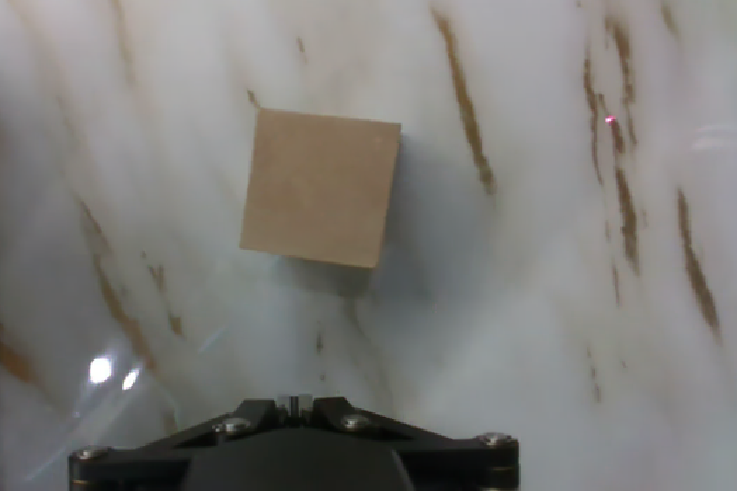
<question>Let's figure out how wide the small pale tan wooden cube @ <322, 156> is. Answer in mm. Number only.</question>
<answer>55</answer>
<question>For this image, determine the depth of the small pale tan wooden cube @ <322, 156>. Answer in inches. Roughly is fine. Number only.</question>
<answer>10</answer>
